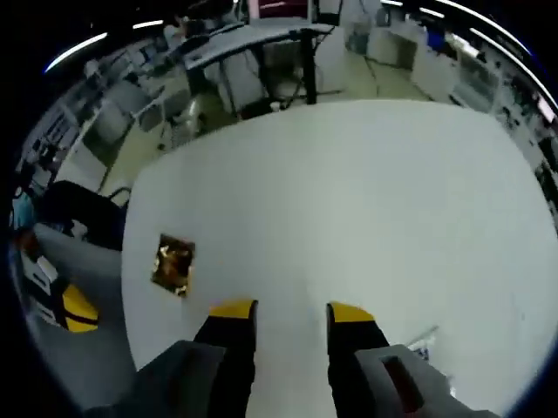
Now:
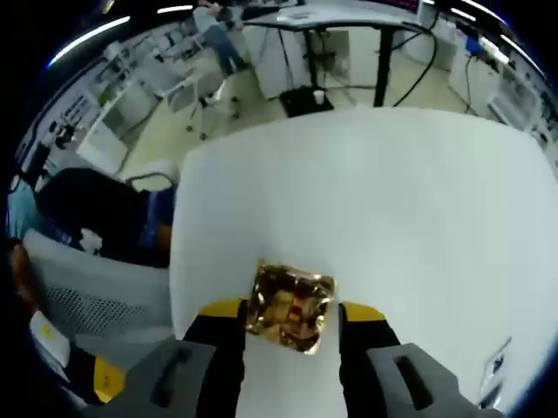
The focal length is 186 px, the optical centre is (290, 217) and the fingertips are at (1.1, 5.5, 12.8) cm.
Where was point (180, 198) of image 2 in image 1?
[131, 206]
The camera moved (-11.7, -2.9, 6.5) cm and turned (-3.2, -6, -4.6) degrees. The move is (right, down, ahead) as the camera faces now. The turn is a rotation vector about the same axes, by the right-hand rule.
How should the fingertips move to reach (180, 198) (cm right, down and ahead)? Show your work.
Same point in image 1: (131, 206)
Lens distortion: too large to triangulate
Depth ≈ 18.6 cm
Right of the camera ≈ -12.8 cm
Down from the camera ≈ -2.2 cm
Offset = (right, down, depth) − fingertips = (-12.8, -2.2, 18.6) − (1.1, 5.5, 12.8) = (-13.9, -7.7, 5.8) cm
Between the fingers? no
